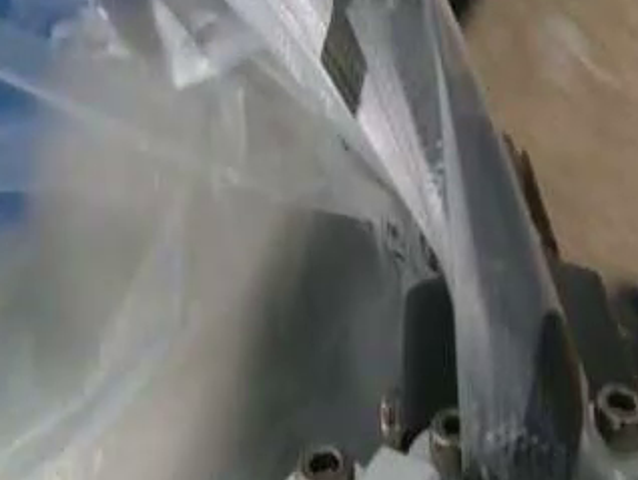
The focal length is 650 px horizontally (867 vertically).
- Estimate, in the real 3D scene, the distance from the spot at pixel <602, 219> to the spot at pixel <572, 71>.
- 8.2 cm
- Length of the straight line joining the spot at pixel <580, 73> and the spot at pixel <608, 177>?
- 6.0 cm
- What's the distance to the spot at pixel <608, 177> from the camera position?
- 40.6 cm
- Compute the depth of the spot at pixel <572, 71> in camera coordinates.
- 43.0 cm
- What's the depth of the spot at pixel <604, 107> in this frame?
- 41.2 cm
